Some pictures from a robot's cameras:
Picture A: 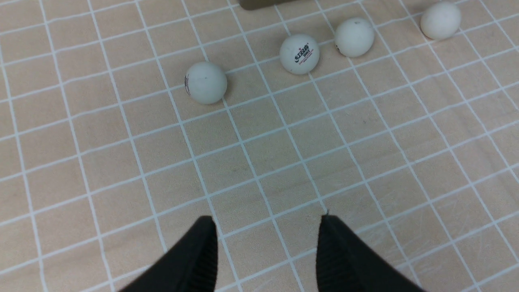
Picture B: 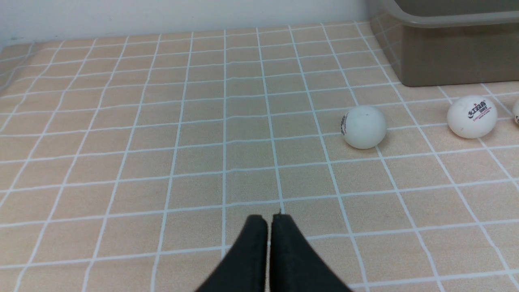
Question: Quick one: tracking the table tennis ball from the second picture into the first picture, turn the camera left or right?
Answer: left

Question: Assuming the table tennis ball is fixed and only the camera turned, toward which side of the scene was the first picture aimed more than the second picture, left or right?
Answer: right

